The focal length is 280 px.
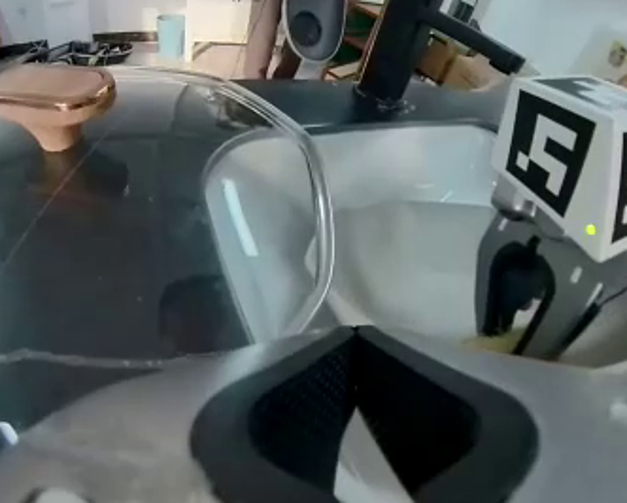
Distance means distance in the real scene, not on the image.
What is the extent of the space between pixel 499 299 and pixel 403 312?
115mm

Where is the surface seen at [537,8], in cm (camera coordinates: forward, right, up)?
(239.0, 325.3, 336.0)

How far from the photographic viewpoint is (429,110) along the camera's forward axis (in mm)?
309

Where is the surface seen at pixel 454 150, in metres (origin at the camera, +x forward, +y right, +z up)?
(0.329, 0.185, 0.127)

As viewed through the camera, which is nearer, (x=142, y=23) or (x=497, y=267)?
(x=497, y=267)

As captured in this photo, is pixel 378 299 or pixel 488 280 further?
pixel 378 299

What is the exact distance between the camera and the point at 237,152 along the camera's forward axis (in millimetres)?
202

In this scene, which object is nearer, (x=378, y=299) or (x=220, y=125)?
(x=220, y=125)

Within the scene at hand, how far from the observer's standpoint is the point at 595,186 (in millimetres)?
80

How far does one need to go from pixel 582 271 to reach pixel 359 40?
1803 mm

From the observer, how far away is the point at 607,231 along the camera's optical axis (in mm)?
82

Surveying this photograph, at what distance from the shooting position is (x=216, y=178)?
0.20 metres

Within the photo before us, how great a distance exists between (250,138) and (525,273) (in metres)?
0.23

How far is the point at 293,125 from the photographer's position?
19.8 cm

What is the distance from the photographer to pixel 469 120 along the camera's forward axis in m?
0.33

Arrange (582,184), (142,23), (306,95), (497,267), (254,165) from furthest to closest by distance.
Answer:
(142,23)
(306,95)
(254,165)
(497,267)
(582,184)

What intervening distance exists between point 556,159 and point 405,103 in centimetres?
23.8

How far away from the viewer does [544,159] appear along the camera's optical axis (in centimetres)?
10.3

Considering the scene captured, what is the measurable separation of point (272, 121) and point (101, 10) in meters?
2.55

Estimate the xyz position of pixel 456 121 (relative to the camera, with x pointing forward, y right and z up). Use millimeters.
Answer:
(315, 186, 163)

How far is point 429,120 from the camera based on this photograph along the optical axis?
294 mm

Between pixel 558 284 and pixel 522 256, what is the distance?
0.04 m

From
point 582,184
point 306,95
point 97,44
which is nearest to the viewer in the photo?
point 582,184
